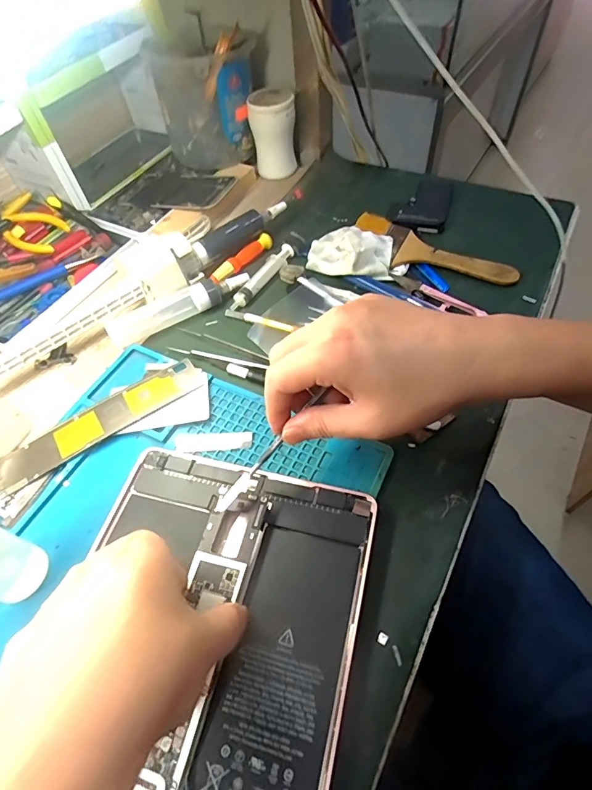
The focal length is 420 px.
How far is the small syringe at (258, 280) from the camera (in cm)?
41.9
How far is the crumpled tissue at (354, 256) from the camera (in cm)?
42.0
